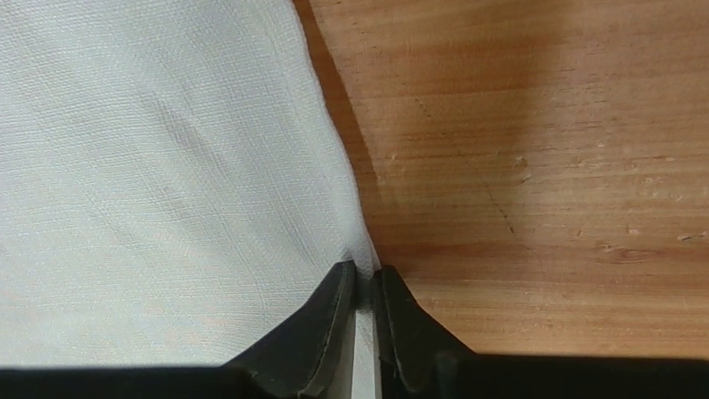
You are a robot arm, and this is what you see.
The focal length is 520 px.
Pixel (595, 304) has a depth from the camera of 0.140 m.
The distance separating pixel (653, 258) and pixel (258, 183) is roughly 0.106 m.
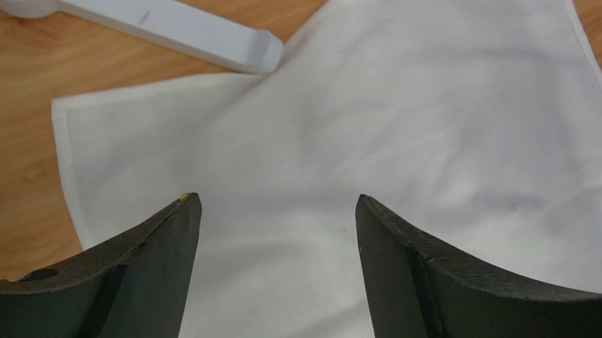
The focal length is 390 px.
Pixel (303, 110) has a depth from the camera of 0.306 m.
The distance separating pixel (383, 51) and pixel (321, 67) is roughly 0.057 m.
